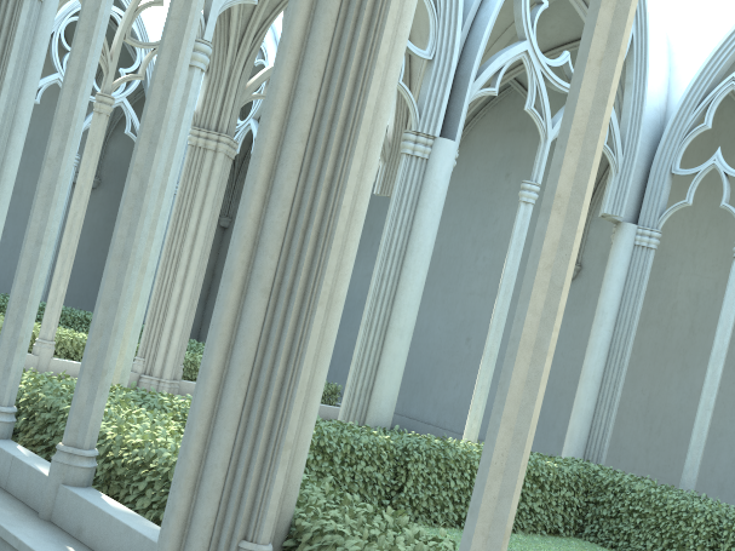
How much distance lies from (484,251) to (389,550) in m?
17.3

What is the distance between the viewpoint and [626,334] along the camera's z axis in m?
13.9

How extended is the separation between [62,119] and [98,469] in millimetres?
2394

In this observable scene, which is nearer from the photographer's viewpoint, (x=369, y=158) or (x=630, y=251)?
(x=369, y=158)

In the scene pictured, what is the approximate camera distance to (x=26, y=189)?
26758 millimetres

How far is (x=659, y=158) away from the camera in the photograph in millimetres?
14025

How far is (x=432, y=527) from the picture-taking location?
10.9m

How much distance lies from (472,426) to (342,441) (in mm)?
2943

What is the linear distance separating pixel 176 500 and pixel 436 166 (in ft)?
23.2

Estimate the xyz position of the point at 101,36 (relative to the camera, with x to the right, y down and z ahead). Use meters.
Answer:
(-1.81, -1.63, 7.62)

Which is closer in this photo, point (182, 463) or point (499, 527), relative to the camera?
point (499, 527)

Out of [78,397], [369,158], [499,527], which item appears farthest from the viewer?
[78,397]

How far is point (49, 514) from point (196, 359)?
32.9 feet

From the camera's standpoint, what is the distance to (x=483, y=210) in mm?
22545

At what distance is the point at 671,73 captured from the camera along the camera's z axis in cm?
1503

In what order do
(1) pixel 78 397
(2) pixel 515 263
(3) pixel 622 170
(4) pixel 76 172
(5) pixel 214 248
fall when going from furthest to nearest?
(5) pixel 214 248 → (4) pixel 76 172 → (3) pixel 622 170 → (2) pixel 515 263 → (1) pixel 78 397

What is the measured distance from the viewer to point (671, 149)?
550 inches

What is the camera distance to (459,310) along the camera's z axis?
22421 mm

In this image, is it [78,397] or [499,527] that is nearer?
[499,527]

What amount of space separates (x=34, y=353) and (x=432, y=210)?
5859 mm

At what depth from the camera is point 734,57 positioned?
13.7 metres

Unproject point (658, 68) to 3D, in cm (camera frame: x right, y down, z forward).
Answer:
(404, -288, 1485)

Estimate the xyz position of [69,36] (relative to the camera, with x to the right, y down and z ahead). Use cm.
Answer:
(-710, -569, 2673)
